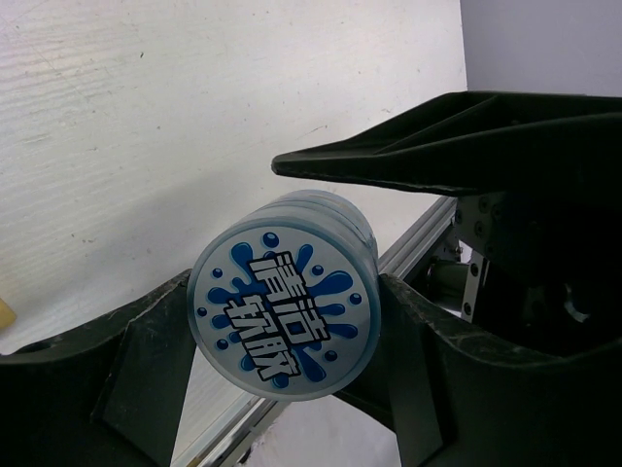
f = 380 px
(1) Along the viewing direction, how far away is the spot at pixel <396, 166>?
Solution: 4.4 inches.
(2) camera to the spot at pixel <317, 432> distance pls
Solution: 13.9 inches.
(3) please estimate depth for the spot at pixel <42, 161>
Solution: 7.0 inches.
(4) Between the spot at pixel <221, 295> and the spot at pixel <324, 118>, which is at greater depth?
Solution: The spot at pixel <324, 118>.
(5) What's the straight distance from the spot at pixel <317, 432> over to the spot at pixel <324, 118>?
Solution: 11.2 inches.
